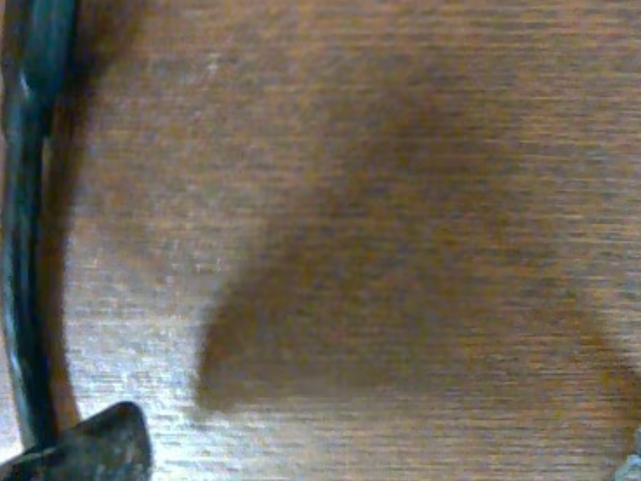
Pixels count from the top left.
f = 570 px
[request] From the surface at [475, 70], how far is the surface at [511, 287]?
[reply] 39 millimetres
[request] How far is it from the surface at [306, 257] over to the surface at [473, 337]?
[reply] 34 millimetres
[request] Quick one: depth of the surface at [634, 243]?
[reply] 91 millimetres
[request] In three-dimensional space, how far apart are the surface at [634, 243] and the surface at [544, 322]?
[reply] 21 millimetres
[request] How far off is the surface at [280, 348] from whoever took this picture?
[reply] 110 millimetres
